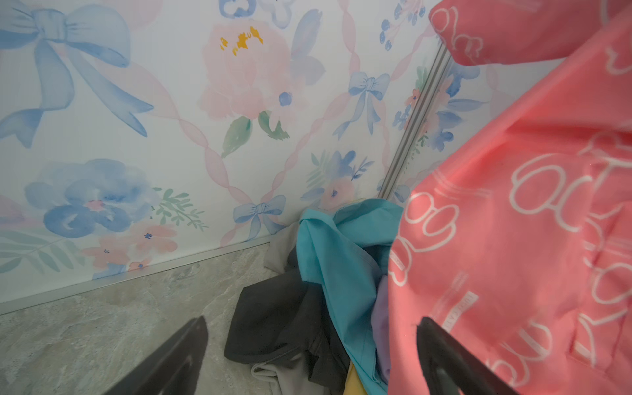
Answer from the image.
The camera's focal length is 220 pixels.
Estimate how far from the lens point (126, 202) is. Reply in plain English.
It's roughly 15.4 inches from the lens.
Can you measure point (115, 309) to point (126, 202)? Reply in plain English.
Just about 6.7 inches.
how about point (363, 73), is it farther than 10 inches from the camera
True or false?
True.
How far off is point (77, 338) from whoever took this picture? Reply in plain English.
It's 13.1 inches away.
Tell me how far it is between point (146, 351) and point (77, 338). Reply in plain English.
Around 4.1 inches, point to point.
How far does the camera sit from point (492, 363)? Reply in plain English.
5.8 inches.
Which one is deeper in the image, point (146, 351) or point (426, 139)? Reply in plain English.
Point (426, 139) is further away.
